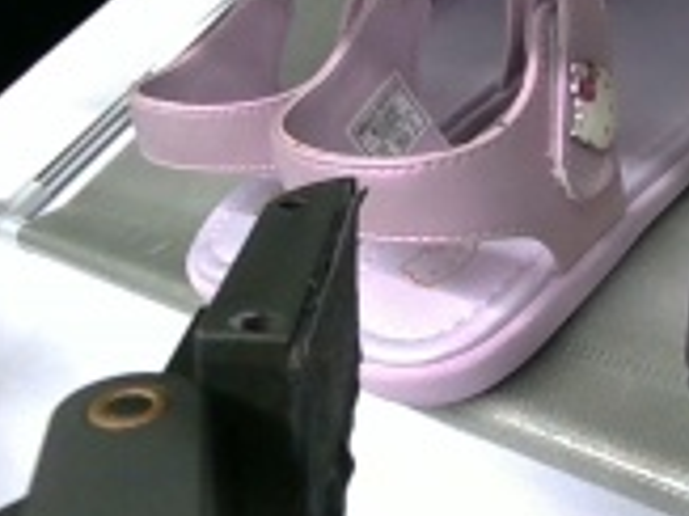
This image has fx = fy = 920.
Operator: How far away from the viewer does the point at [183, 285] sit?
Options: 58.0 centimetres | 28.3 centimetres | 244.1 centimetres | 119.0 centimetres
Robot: 28.3 centimetres
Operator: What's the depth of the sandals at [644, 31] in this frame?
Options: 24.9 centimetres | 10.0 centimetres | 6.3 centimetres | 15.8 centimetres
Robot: 24.9 centimetres
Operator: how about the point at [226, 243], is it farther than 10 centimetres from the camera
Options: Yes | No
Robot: Yes
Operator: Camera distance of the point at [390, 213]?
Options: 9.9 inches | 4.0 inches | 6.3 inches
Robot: 6.3 inches
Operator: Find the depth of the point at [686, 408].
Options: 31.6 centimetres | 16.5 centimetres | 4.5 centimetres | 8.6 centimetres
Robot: 16.5 centimetres
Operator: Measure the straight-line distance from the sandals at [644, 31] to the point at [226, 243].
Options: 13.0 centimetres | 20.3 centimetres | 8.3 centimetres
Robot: 13.0 centimetres
